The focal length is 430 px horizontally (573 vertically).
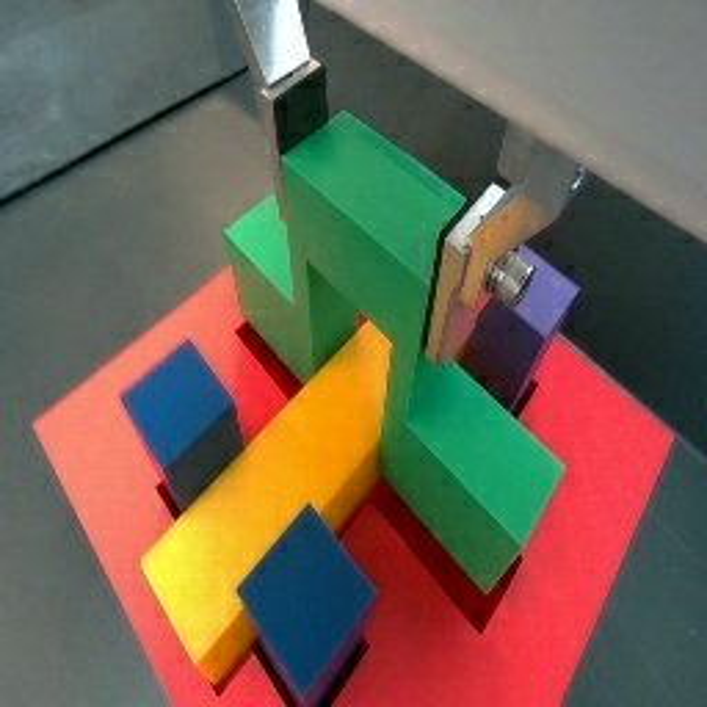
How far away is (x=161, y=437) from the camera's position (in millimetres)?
148

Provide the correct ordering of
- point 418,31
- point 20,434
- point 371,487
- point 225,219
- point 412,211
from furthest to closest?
1. point 225,219
2. point 20,434
3. point 371,487
4. point 412,211
5. point 418,31

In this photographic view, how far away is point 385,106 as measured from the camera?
0.36m

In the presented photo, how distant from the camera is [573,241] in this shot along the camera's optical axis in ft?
0.95

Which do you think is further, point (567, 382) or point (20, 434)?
point (20, 434)

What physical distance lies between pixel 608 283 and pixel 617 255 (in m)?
0.01

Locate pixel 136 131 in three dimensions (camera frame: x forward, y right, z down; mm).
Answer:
(407, -199, -158)

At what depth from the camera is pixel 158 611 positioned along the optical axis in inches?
6.82

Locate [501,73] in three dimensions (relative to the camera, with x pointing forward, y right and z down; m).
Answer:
(0.066, 0.024, -0.032)

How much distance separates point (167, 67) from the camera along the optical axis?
41.6cm

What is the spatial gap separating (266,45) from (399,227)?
57 mm

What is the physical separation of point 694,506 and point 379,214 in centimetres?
26.7

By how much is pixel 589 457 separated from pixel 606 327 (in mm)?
111

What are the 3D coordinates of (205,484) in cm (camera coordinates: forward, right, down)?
(17.1, -5.6, 3.9)

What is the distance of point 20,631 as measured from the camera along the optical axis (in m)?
0.21

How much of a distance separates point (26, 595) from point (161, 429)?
0.15 metres

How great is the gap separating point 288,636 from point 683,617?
0.771 feet

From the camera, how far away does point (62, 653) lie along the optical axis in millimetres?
212

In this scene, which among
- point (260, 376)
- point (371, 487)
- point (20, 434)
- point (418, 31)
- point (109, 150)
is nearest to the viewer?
point (418, 31)

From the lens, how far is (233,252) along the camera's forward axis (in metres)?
0.20

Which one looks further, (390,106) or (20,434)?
(390,106)

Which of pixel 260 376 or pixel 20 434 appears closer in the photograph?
pixel 260 376

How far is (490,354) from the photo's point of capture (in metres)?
0.20
